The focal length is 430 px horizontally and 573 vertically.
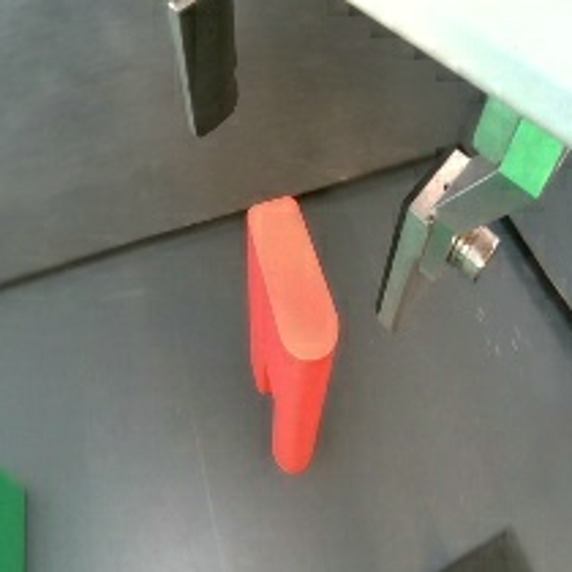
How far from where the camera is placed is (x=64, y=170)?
277 mm

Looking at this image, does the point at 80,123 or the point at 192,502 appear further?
the point at 80,123

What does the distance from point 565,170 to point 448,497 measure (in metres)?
0.193

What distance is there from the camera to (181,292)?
28.9 cm

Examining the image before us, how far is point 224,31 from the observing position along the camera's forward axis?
0.467 ft

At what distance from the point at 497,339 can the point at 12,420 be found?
305mm

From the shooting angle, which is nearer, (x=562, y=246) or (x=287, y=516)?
(x=287, y=516)

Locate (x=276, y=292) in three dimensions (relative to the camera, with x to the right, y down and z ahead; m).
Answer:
(-0.004, 0.002, 0.171)

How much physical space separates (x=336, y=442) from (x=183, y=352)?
0.103 meters

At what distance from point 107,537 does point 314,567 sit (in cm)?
10.9

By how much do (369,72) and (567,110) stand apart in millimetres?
275

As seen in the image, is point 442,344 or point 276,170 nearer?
point 442,344

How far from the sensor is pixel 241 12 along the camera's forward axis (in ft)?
0.952

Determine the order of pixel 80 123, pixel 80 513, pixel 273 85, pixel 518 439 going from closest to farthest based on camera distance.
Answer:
pixel 80 513 → pixel 518 439 → pixel 80 123 → pixel 273 85

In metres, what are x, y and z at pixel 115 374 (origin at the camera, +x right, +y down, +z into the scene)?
(-0.106, 0.041, 0.261)

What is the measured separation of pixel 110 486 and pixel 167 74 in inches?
7.80

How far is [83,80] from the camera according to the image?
0.888ft

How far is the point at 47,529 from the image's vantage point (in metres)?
0.220

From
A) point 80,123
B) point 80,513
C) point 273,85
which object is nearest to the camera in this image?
point 80,513

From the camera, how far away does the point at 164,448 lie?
24.2cm

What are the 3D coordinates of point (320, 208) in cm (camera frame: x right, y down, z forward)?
(2.6, -4.5, 32.8)

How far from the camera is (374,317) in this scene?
0.287 meters

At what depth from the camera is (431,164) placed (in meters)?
0.354
